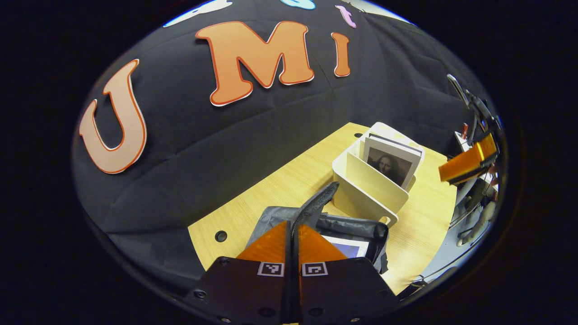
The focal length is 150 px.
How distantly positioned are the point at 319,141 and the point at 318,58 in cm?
49.7

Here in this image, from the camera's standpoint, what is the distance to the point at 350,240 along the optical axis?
0.31m

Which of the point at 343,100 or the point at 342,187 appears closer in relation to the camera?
the point at 342,187

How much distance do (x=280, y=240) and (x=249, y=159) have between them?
0.43 metres

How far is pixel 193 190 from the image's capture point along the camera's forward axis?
0.41 meters

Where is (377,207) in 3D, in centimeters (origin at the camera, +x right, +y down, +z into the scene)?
(22.0, 11.7, 29.3)

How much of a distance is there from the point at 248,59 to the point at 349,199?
51.7 centimetres

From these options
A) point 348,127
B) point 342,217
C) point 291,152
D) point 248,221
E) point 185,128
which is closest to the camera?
point 185,128

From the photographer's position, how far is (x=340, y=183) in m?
0.37

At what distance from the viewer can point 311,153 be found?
28.13 inches

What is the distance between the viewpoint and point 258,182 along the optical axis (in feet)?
2.04

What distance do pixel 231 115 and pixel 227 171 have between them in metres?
0.22

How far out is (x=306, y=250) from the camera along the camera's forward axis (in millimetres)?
86

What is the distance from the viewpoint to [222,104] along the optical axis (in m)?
0.32

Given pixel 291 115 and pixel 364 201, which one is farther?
pixel 291 115

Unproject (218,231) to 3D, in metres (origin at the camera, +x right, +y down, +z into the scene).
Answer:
(-0.264, 0.287, 0.452)

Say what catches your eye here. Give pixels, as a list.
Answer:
- white bookshelf (366, 189)

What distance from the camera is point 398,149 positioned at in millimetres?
277
